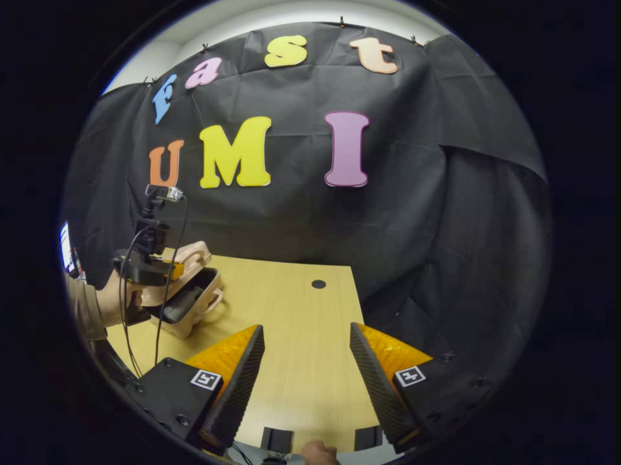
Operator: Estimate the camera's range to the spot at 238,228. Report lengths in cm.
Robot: About 84cm
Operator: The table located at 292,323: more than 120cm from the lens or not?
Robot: Nope
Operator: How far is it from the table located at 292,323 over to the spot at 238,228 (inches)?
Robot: About 20in
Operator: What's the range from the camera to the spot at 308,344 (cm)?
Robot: About 46cm
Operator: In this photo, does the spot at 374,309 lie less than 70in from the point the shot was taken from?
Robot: Yep
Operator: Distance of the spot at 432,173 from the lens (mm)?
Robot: About 711mm
